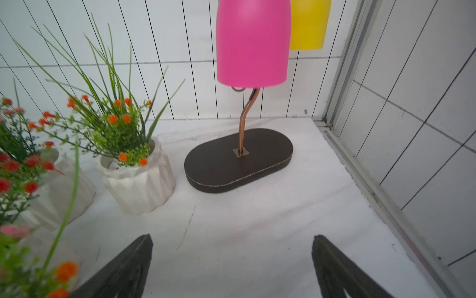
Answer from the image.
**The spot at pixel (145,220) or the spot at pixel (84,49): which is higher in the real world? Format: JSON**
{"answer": "spot at pixel (84,49)"}

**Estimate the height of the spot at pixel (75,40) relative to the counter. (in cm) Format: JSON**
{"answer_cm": 19.0}

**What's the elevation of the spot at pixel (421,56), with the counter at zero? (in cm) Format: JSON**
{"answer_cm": 15.8}

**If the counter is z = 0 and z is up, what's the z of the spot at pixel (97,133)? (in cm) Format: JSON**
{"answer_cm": 13.3}

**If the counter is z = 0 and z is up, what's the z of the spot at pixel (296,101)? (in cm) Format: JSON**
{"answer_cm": 3.2}

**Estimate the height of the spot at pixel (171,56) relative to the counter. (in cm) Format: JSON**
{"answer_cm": 14.7}

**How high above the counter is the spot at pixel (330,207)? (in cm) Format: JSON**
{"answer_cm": 0.0}

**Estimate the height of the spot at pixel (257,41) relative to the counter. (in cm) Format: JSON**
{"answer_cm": 19.7}

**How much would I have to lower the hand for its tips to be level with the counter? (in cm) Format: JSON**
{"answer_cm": 11.8}

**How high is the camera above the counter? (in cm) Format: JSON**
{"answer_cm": 21.6}

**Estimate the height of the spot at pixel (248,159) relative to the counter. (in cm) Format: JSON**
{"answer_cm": 1.9}

